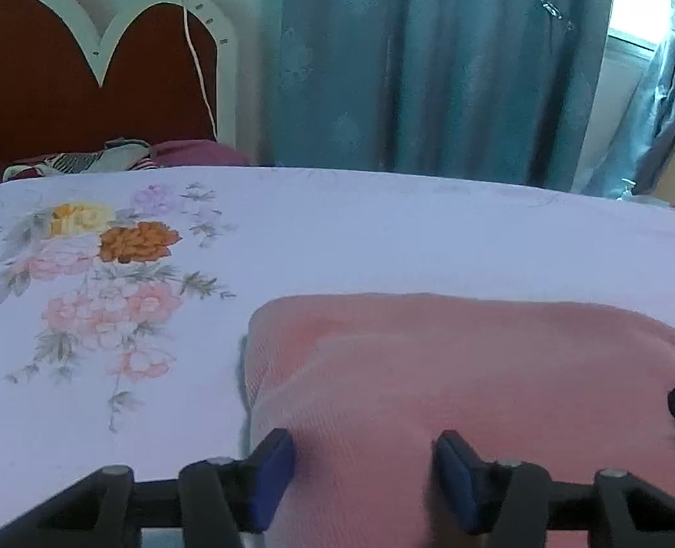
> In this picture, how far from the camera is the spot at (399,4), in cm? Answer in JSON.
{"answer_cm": 105.9}
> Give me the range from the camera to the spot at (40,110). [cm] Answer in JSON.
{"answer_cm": 115.3}
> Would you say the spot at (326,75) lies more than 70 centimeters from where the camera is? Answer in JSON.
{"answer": true}
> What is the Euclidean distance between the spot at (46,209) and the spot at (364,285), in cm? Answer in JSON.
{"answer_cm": 29.2}
